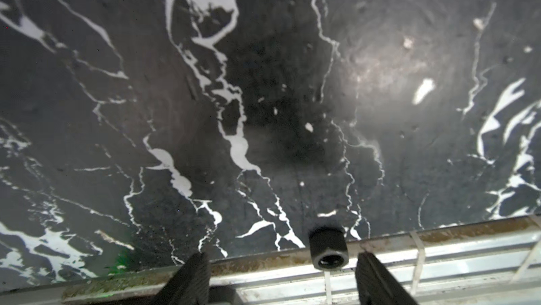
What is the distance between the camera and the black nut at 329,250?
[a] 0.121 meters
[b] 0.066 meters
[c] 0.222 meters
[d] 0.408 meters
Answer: a
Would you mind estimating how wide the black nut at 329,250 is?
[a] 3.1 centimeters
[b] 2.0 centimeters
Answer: b
